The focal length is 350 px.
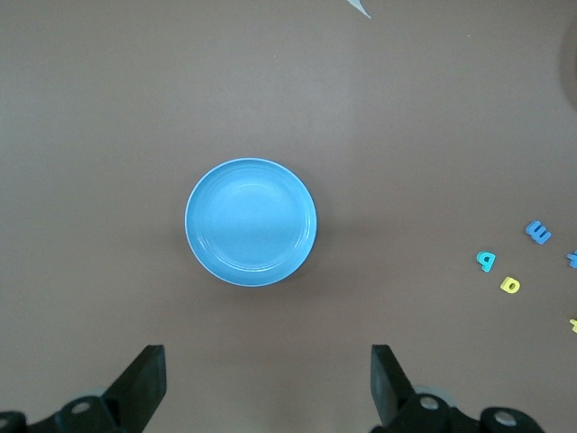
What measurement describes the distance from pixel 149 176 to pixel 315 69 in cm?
29.7

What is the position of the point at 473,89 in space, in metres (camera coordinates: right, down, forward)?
(0.274, -0.196, 0.521)

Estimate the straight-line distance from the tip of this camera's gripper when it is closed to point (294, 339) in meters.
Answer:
0.444

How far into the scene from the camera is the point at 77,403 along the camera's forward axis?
0.103 metres

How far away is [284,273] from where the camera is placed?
1.771ft

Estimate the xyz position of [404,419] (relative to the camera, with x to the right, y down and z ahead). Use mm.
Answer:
(32, 57, 99)

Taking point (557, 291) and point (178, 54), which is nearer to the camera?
point (178, 54)

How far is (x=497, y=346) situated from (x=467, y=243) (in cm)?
19.8

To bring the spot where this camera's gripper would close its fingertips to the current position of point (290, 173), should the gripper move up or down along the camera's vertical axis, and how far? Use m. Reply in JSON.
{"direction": "up", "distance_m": 0.130}

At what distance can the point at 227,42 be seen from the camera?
19.70 inches

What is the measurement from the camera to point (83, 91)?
0.507 metres

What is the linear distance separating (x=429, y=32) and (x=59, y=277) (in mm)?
683

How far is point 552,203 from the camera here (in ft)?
1.824

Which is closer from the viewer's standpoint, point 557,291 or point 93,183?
point 93,183

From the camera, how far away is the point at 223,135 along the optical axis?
1.719 feet

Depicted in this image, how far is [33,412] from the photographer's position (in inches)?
23.57

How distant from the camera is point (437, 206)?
0.552 m

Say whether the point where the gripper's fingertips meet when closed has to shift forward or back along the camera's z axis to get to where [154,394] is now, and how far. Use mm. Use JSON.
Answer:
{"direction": "back", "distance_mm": 25}

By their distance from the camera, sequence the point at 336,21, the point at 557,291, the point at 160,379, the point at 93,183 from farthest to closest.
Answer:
the point at 557,291
the point at 93,183
the point at 336,21
the point at 160,379

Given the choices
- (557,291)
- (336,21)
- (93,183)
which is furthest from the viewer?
(557,291)

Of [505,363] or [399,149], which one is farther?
[505,363]

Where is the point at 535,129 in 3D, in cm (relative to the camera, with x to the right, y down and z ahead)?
(37.8, -14.0, 53.4)

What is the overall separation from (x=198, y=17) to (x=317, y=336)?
1.713 ft

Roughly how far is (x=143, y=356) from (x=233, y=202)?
40.9cm

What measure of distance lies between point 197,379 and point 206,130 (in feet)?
1.360

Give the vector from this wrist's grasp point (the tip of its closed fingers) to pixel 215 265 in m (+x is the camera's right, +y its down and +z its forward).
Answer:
(-0.108, 0.008, 0.377)

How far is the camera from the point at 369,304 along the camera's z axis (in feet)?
1.899
